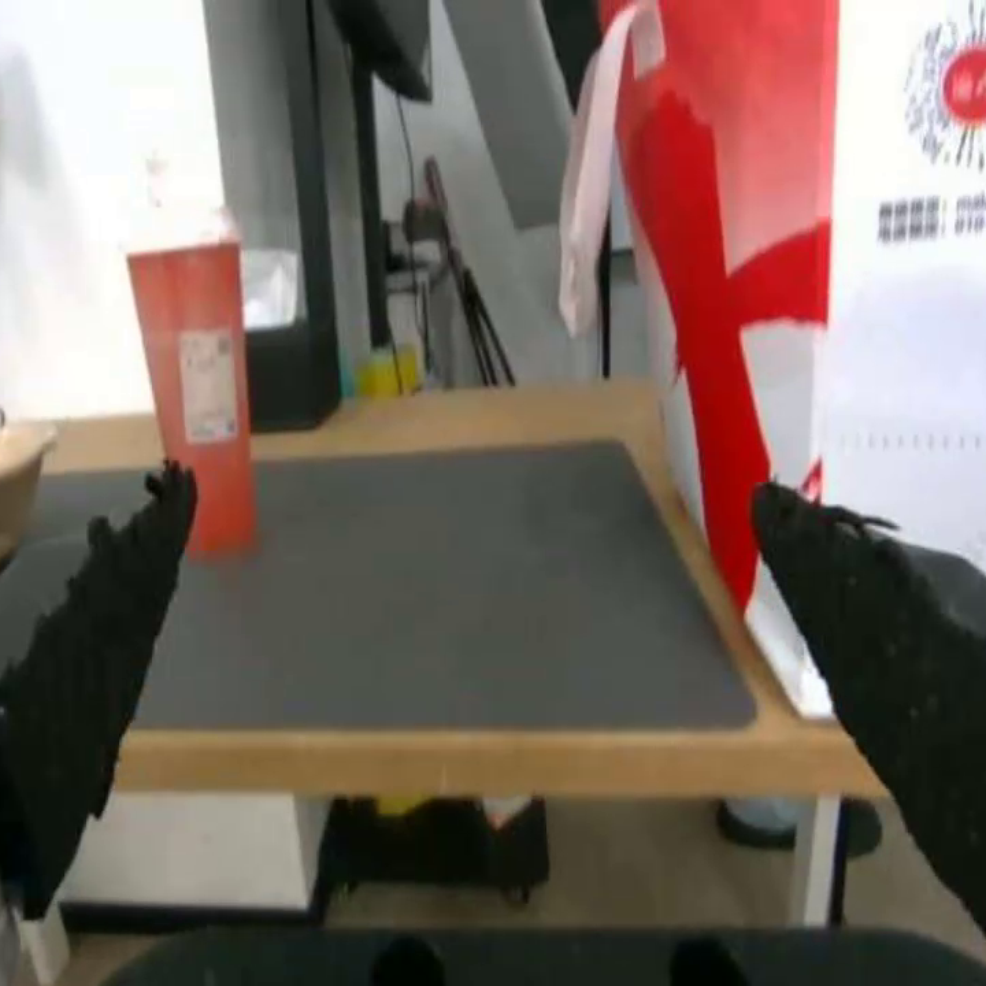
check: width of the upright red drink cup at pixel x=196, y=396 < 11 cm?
Yes.
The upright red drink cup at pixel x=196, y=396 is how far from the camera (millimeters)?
471 mm, roughly.
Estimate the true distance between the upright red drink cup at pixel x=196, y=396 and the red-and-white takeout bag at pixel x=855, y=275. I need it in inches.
approx 15.4 in
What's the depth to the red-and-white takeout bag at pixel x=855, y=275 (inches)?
That's 10.4 in.
